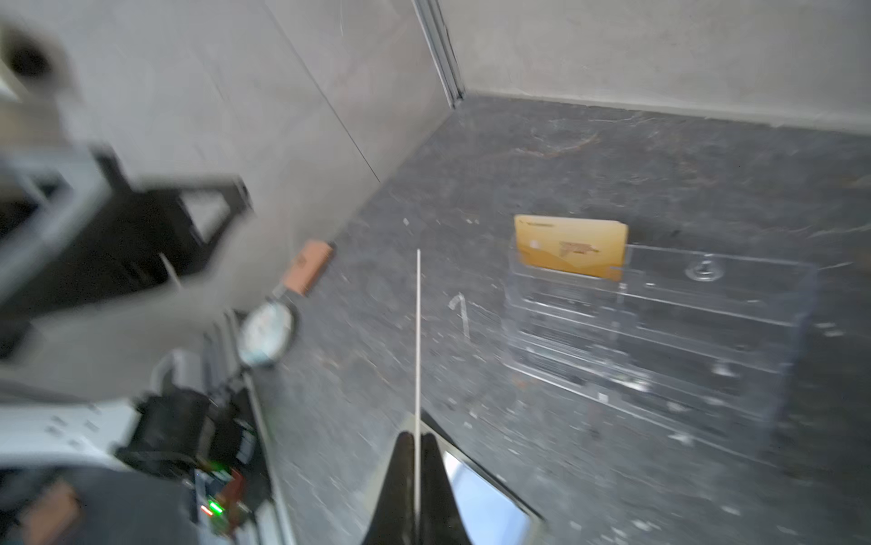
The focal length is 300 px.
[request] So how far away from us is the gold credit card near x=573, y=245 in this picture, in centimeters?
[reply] 27.4
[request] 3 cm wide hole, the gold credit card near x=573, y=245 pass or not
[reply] No.
